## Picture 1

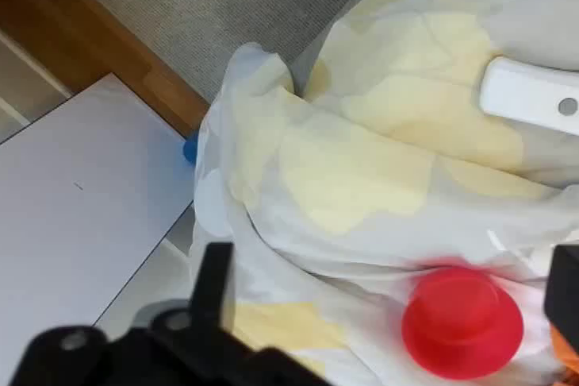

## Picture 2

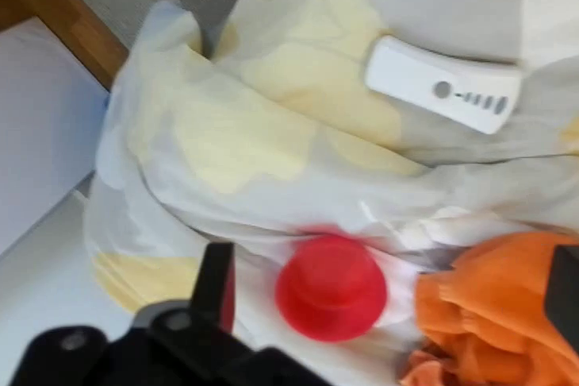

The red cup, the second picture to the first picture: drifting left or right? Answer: Right
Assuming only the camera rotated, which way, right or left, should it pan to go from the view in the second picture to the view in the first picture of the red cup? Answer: Left
